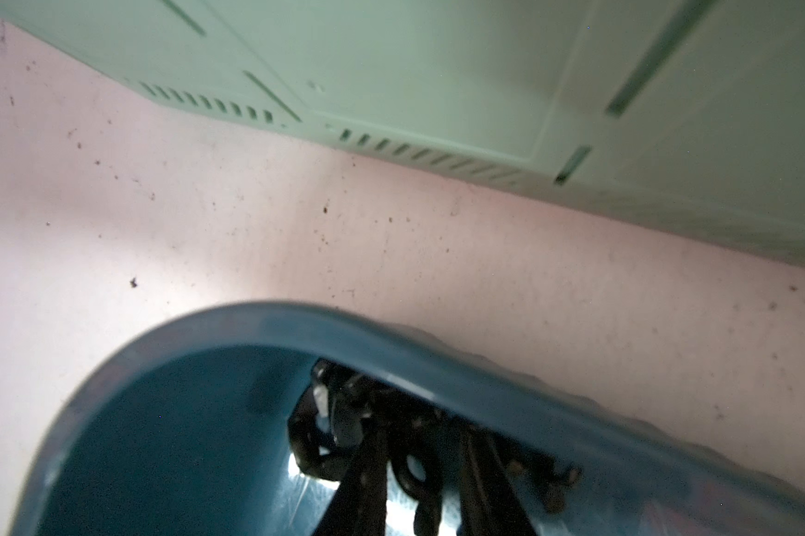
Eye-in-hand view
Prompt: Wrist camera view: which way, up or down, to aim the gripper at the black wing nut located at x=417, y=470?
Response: down

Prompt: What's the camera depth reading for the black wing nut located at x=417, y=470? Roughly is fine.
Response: 10 centimeters

